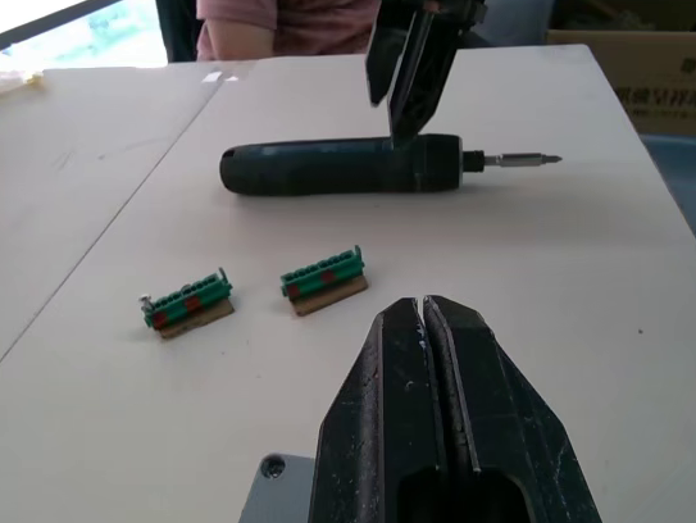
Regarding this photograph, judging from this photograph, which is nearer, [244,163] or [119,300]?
[119,300]

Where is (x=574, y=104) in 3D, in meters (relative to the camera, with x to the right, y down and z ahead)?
(0.206, -0.143, 0.452)

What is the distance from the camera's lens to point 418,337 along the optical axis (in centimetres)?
7.6

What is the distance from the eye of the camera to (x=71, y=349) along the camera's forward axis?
0.945ft

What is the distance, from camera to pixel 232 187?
37.7 cm

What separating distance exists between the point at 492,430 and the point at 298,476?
4.15 inches

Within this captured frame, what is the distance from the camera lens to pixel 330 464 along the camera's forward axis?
0.198 ft

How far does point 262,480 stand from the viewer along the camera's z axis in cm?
15.1

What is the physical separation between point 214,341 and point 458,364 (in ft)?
0.75

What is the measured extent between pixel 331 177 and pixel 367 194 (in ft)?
0.10

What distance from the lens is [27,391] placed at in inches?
10.56

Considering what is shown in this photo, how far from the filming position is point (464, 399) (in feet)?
0.21

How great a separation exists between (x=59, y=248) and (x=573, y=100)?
44.3 centimetres

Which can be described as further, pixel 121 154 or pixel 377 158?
pixel 121 154

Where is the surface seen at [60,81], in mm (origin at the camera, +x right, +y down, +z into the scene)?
(-361, -227, 656)

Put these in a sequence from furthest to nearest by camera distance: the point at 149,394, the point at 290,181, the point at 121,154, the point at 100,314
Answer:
1. the point at 121,154
2. the point at 290,181
3. the point at 100,314
4. the point at 149,394

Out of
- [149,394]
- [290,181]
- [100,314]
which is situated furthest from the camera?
[290,181]

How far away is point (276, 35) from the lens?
856 millimetres

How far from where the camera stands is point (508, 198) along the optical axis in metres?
0.35

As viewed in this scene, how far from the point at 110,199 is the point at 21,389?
18.3cm

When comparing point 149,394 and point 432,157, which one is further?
point 432,157

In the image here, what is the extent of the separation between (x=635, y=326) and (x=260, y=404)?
19.2 centimetres

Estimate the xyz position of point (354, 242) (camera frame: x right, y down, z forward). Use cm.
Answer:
(0.4, -1.2, 32.8)
